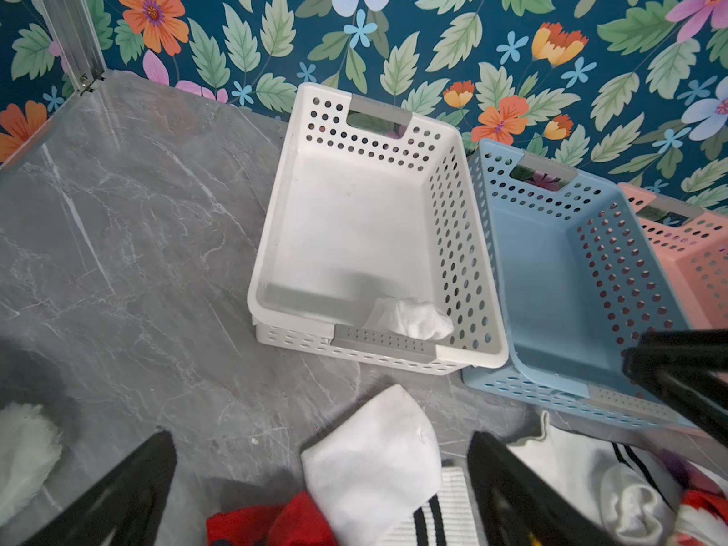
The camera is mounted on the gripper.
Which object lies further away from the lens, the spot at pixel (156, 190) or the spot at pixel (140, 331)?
spot at pixel (156, 190)
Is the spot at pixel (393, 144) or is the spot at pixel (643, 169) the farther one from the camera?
spot at pixel (643, 169)
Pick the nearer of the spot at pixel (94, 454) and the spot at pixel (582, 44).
spot at pixel (94, 454)
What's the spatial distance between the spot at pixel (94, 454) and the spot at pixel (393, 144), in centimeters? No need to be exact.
43
